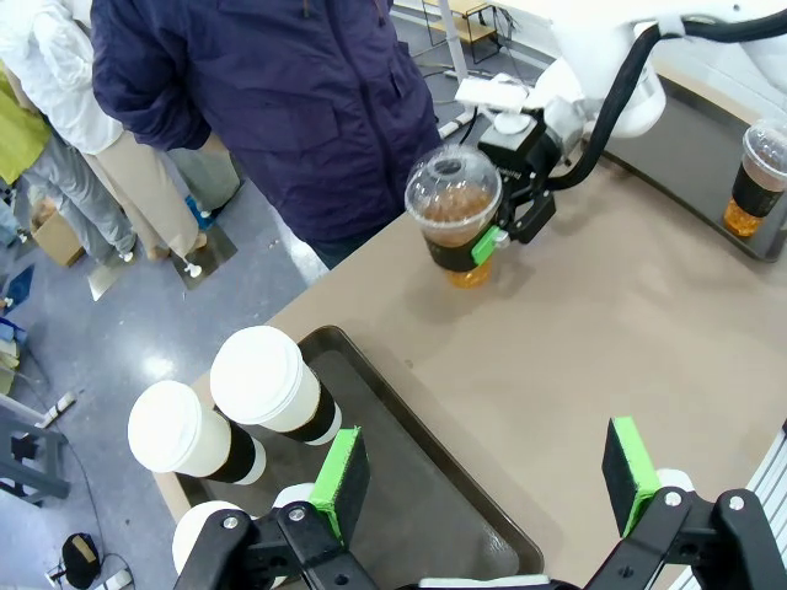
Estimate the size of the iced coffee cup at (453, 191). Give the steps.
True size ~ 12.9 cm
Endpoints: (443, 268), (460, 146)
Size in the image = sqrt((460 - 443)**2 + (268 - 146)**2) = 123 px
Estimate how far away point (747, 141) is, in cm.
40.5
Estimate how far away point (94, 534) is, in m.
1.39
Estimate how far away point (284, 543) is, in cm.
8.3
